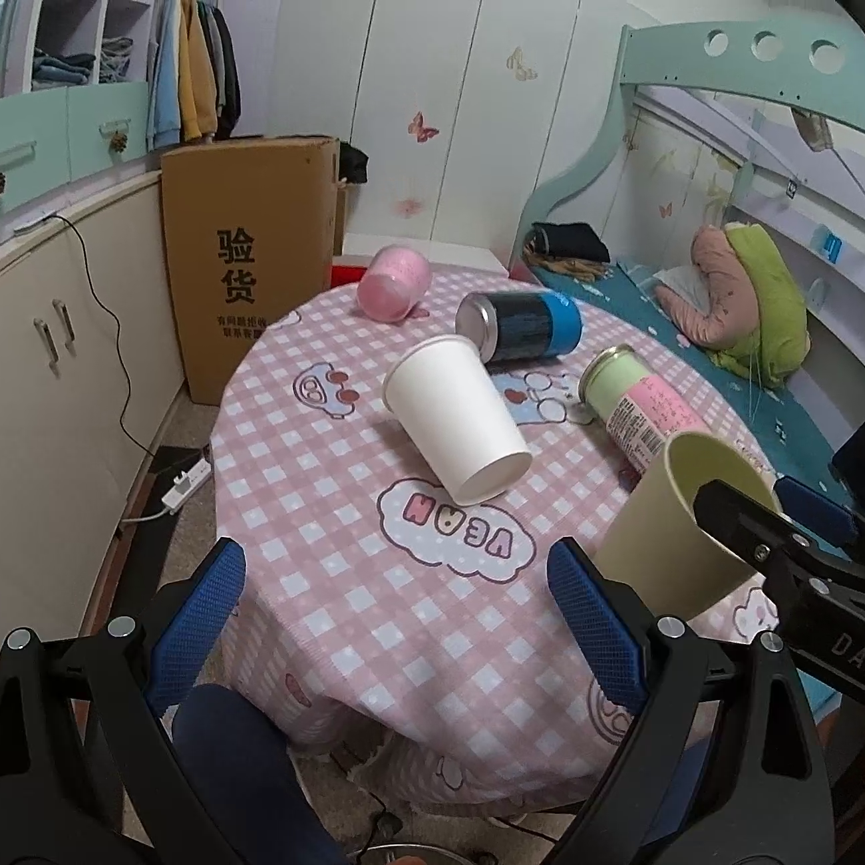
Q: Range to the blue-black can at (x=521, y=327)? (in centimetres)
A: about 33.2 centimetres
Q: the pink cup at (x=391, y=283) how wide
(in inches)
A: about 2.5 inches
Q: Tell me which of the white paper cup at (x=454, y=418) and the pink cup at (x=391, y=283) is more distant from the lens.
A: the pink cup
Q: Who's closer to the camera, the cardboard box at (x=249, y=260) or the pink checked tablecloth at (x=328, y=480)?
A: the pink checked tablecloth
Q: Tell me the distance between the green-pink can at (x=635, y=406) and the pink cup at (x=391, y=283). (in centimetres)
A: about 24.3 centimetres
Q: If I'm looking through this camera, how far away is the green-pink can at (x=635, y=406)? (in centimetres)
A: about 27.2 centimetres
